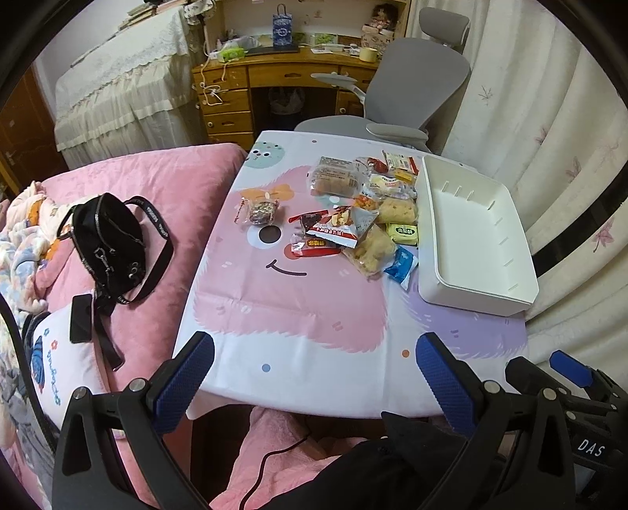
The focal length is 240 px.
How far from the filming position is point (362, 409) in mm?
313

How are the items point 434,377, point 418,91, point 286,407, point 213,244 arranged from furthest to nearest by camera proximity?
point 418,91 > point 213,244 > point 286,407 > point 434,377

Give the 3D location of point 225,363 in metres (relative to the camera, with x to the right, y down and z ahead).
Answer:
(-0.136, 0.154, 0.341)

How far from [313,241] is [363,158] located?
253 mm

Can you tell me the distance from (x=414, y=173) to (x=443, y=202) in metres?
0.108

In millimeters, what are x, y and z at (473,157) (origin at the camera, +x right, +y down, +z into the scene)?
(520, -347, 602)

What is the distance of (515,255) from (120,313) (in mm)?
974

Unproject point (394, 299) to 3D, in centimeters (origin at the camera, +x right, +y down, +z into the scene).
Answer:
(13.9, 5.8, 39.7)

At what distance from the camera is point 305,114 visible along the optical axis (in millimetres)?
1565

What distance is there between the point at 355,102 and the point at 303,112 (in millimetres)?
571

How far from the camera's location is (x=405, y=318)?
381mm

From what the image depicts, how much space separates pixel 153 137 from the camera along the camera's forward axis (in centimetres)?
122.1

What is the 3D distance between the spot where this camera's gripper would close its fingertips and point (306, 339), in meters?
0.247

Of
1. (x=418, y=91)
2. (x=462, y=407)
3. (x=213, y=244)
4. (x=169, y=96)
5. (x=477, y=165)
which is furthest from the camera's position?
(x=169, y=96)

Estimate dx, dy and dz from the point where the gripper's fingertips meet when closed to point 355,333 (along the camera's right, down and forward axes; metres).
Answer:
(0.067, 0.073, 0.239)

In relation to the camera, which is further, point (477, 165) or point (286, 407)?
point (477, 165)

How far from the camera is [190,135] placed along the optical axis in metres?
1.305

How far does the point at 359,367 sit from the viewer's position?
34.4 cm

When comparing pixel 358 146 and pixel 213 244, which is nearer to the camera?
pixel 213 244

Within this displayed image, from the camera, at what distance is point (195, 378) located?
0.298ft

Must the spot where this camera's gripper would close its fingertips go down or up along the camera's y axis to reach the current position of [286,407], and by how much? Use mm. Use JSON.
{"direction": "down", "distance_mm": 176}

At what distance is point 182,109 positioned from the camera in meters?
1.126

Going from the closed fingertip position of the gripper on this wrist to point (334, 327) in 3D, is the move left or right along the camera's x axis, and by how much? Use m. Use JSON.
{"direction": "right", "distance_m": 0.035}

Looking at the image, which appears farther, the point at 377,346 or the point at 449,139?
the point at 449,139

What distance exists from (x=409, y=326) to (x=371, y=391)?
12.5cm

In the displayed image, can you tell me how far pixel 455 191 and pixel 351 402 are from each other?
0.531 m

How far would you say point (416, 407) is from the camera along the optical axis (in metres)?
0.311
